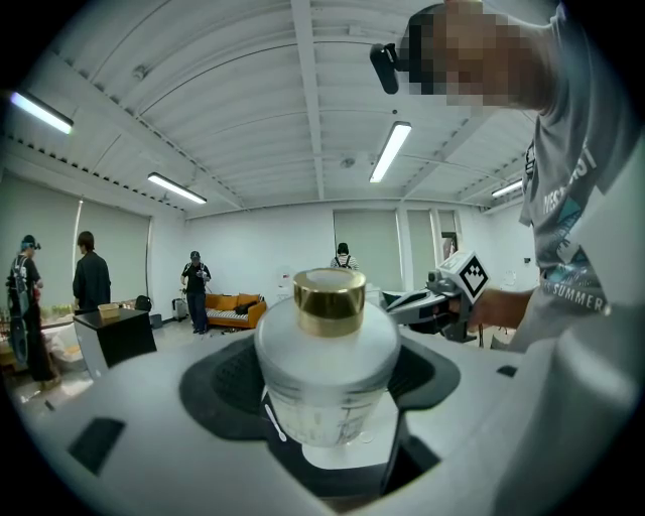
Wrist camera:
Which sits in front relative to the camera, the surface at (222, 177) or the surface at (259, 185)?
the surface at (222, 177)

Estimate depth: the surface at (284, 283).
2.9m

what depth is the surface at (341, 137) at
1.6m

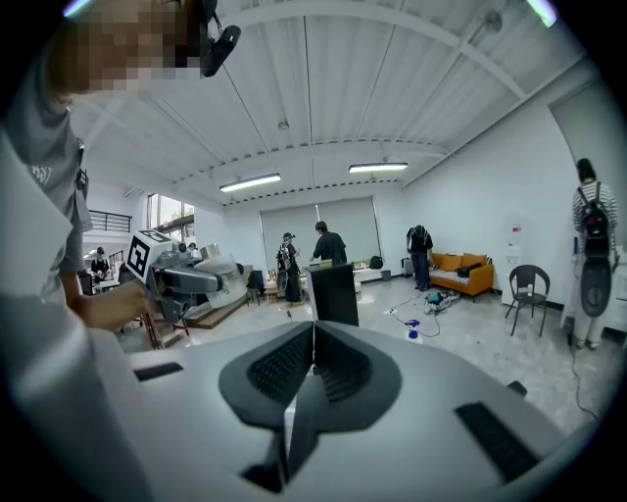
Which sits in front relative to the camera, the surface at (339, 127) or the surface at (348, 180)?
the surface at (339, 127)

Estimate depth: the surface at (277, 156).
2.1m

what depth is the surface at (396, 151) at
2.1m

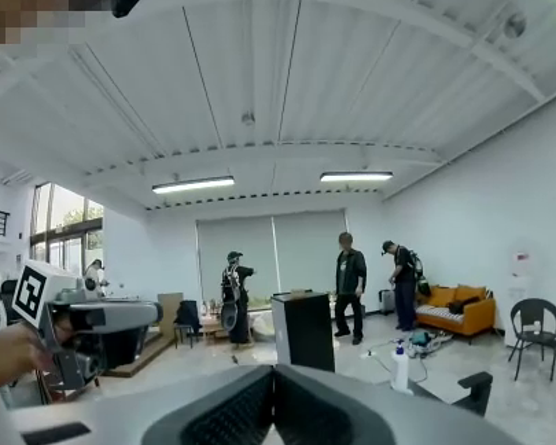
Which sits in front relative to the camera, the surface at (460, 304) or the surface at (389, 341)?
the surface at (460, 304)

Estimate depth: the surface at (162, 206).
4.3m

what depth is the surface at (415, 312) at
2.9m

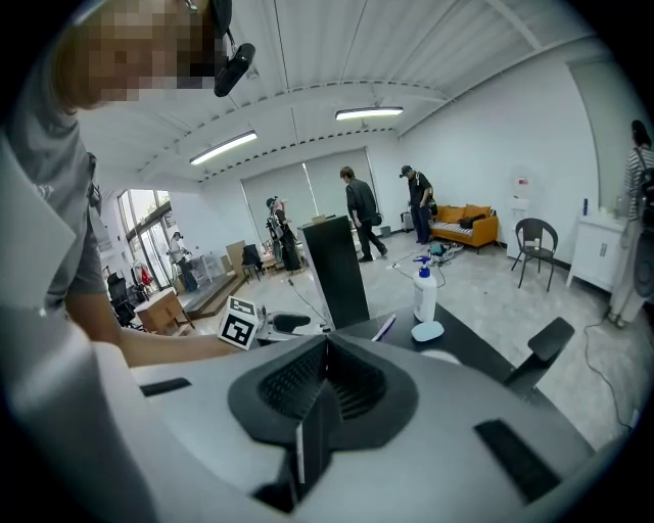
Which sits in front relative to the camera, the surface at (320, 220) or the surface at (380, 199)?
the surface at (320, 220)

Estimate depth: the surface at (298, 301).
2.2m

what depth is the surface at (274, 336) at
0.3m

